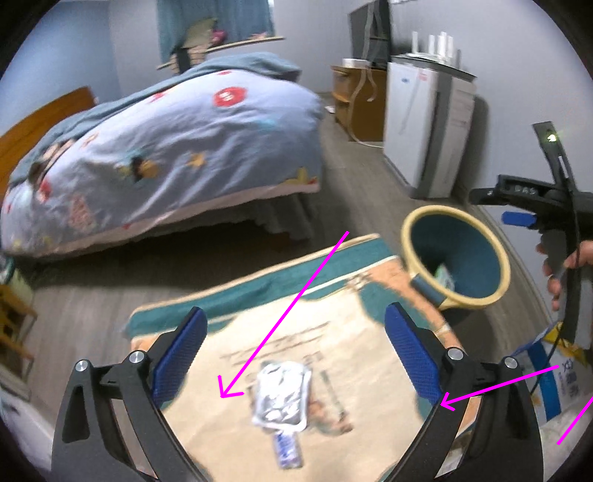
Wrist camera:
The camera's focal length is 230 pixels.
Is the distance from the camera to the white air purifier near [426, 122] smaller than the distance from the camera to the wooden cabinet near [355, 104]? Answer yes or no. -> Yes
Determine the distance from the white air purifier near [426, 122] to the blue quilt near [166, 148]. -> ~84.6 cm
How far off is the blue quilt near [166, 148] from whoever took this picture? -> ~45.0 cm
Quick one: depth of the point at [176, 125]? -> ~43.3 cm
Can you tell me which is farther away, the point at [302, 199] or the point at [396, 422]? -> The point at [302, 199]
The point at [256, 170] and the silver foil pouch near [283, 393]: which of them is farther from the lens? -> The point at [256, 170]
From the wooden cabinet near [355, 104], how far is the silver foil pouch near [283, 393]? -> ~141.4 cm
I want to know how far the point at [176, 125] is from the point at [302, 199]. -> ~39.7 cm
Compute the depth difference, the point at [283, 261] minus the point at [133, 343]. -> ~41.1 cm
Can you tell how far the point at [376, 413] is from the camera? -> ~22.6 cm
